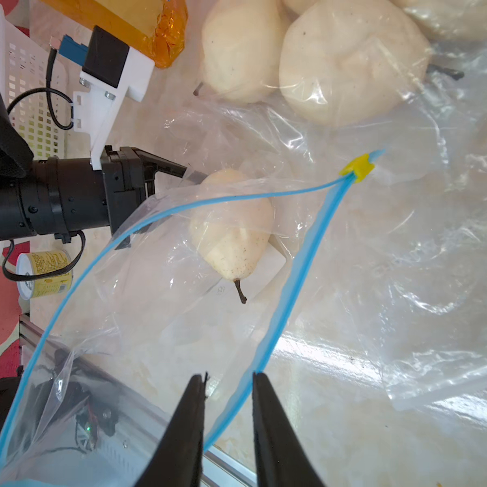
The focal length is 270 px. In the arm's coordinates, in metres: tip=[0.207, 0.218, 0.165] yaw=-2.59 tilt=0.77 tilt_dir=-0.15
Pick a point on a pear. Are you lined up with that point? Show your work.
Pear: at (232, 228)
Spot straight below the gripper: (341, 303)
Offset right in the image: about -0.064 m
Offset up in the image: about 0.056 m
Image right, in the arm's axes = (cos(yaw), sin(yaw)) = (cos(-2.59), sin(-2.59)) = (-0.852, -0.524)
Image up, in the arm's axes = (-sin(yaw), cos(yaw)) = (0.524, -0.852)
Move = offset right * image right + offset up * image up = -0.064 * (-0.852, -0.524) + 0.056 * (0.524, -0.852) = (0.084, -0.014) m
Target = tip + move = (0.207, 0.218) + (0.084, -0.014) = (0.291, 0.204) m
Distance to move = sqrt(0.084^2 + (-0.014)^2) = 0.085 m
Lined up (within 0.02 m)? 0.085 >= 0.02, so no
